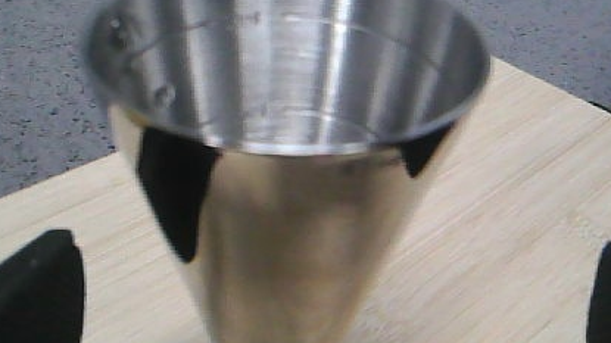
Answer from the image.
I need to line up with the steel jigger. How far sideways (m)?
Left 0.008 meters
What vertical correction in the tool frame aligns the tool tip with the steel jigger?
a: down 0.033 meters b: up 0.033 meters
b
